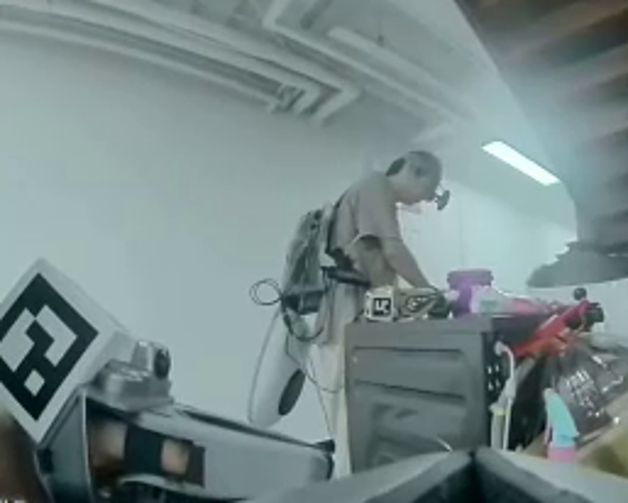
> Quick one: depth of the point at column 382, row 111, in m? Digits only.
2.67
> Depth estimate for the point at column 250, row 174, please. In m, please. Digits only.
2.33
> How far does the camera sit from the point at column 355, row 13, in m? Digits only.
1.92
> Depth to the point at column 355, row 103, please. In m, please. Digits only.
2.66
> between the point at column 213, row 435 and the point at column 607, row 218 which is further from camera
point at column 607, row 218
